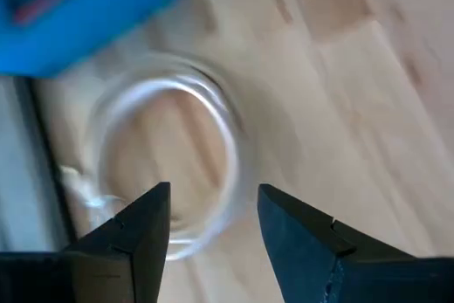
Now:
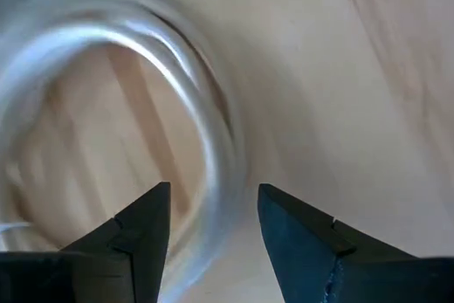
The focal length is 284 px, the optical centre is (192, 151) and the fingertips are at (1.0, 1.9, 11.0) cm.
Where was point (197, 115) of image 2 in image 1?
[226, 130]
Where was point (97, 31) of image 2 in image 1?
[166, 82]
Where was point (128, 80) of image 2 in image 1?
[186, 112]
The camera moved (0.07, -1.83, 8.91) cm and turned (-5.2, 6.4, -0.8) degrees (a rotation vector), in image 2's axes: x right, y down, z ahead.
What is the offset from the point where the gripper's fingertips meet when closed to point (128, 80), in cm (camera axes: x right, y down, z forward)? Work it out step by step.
Same point in image 1: (186, 112)
Lens distortion: small
Corrected for the turn = (186, 112) rotated by (5.2, -6.4, 0.8) degrees = (154, 85)
Disparity in x = 154 - 128 = 26 px
Pixels from centre = 154 - 192 = -38 px
Depth = (focal length · move right - pixels from centre · move ahead) / disparity = (284 · 0.07 - (-38) · 8.91) / 26 = (19.88 - (-338.58)) / 26 = 358.46 / 26 = 13.8 cm
Right of the camera = (x - centre x) · depth / focal length = (128 - 192) · 13.8 / 284 = -3.1 cm
Down from the camera = (y - centre y) · depth / focal length = (80 - 151) · 13.8 / 284 = -3.5 cm
From the fingertips = (right, down, depth) - fingertips = (-3.1, -3.5, 13.8) - (1.0, 1.9, 11.0) = (-4.1, -5.4, 2.8) cm
Would closing now pinch that exact spot? no
